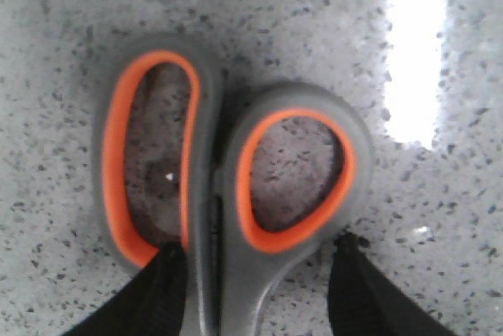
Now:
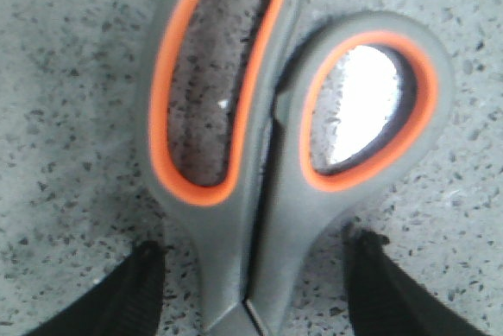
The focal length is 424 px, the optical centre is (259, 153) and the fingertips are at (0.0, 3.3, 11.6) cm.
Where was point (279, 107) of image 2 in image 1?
[215, 182]
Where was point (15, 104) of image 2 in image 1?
[1, 200]
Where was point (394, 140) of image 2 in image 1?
[328, 197]
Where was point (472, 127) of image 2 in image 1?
[402, 169]
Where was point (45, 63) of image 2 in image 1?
[16, 163]
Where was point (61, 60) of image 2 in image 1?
[29, 159]
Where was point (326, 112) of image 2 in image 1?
[263, 173]
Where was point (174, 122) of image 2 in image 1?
[131, 197]
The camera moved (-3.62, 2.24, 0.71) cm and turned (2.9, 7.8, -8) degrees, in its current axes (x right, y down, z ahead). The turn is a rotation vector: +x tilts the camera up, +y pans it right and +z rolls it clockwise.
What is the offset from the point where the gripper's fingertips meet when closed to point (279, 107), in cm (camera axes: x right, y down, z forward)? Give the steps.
Same point in image 1: (215, 182)
Lens distortion: small
Corrected for the turn = (215, 182) rotated by (-2.9, -7.8, 8) degrees = (150, 194)
Shift in x = 150 − 279 = -129 px
Pixels from centre = 150 − 259 = -109 px
Depth = (focal length × move right − pixels from centre × move ahead) / shift = (424 × (-3.62) − (-109) × 0.71) / (-129) = (-1534.88 − (-77.39)) / (-129) = -1457.49 / (-129) = 11.3 cm
Right of the camera = (x − centre x) × depth / focal length = (279 − 259) × 11.3 / 424 = 0.5 cm
Down from the camera = (y − centre y) × depth / focal length = (107 − 153) × 11.3 / 424 = -1.2 cm
From the fingertips = (right, down, depth) − fingertips = (0.5, -1.2, 11.3) − (0.0, 3.3, 11.6) = (0.5, -4.5, -0.3) cm
Would closing now pinch that exact spot? no
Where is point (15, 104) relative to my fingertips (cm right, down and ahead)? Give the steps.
Same point in image 1: (1, 200)
Lens distortion: small
Corrected for the turn = (1, 200) rotated by (-2.9, -7.8, 8) degrees = (-94, 183)
Shift in x = -94 − 15 = -109 px
Pixels from centre = -94 − 259 = -353 px
Depth = (focal length × move right − pixels from centre × move ahead) / shift = (424 × (-3.62) − (-353) × 0.71) / (-109) = (-1534.88 − (-250.63)) / (-109) = -1284.25 / (-109) = 11.8 cm
Right of the camera = (x − centre x) × depth / focal length = (15 − 259) × 11.8 / 424 = -6.8 cm
Down from the camera = (y − centre y) × depth / focal length = (104 − 153) × 11.8 / 424 = -1.4 cm
From the fingertips = (right, down, depth) − fingertips = (-6.8, -1.4, 11.8) − (0.0, 3.3, 11.6) = (-6.8, -4.7, 0.2) cm
Would closing now pinch that exact spot? no
